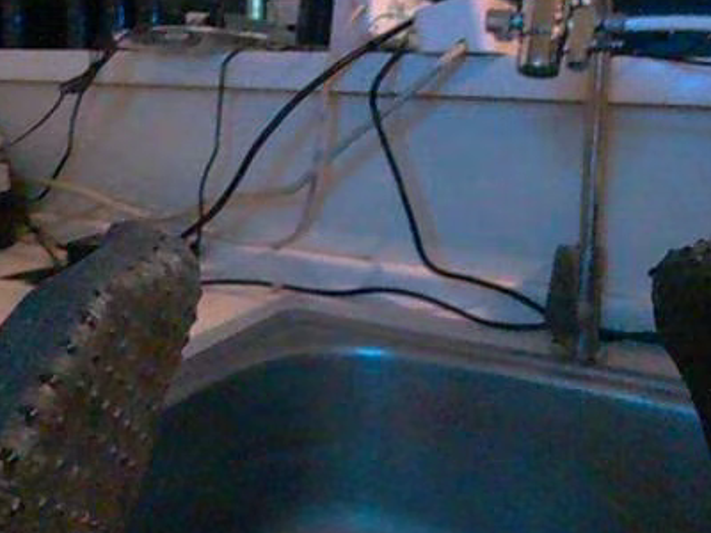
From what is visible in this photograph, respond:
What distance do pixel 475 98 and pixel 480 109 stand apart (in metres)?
0.011

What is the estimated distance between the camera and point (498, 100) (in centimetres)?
57.6

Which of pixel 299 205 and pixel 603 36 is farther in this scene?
pixel 299 205

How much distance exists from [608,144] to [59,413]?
0.541 m

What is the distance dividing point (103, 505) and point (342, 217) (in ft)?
1.990

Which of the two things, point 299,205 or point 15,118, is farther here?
point 15,118

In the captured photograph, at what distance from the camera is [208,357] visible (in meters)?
0.560

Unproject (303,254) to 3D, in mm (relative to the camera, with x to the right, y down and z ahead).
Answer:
(-51, -12, 705)

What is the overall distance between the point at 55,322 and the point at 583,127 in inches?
19.45

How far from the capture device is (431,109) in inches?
23.68

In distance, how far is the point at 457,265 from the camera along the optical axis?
24.85 inches

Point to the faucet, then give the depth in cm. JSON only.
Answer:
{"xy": [591, 169], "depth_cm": 51.3}

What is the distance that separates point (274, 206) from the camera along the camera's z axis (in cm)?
70.6

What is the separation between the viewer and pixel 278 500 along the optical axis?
1.903ft

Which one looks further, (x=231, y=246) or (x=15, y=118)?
(x=15, y=118)

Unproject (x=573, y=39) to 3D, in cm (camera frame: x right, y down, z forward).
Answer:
(10.4, -10.8, 33.0)

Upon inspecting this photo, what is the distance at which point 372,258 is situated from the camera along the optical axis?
0.677 metres

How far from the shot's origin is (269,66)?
66.2 cm
